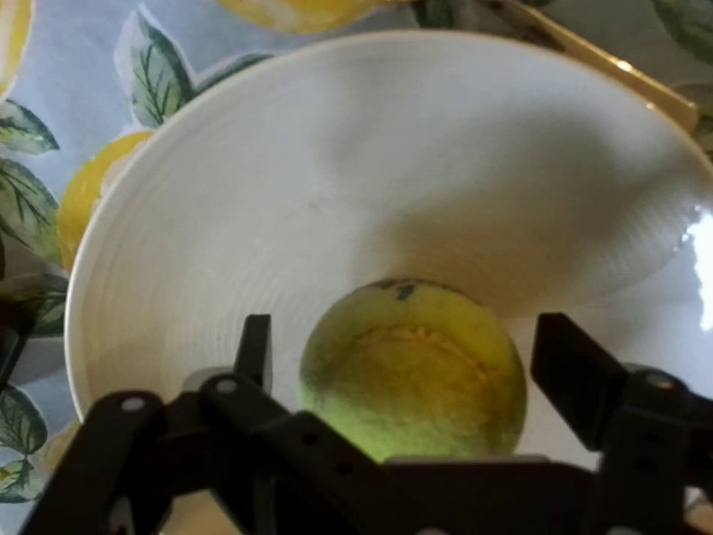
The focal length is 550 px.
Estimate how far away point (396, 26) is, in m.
0.158
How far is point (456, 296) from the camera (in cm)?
15.0
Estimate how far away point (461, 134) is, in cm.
15.4
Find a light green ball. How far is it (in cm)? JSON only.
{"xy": [412, 370], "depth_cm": 13.2}
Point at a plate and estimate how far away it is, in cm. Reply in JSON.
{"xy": [242, 221], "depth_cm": 17.4}
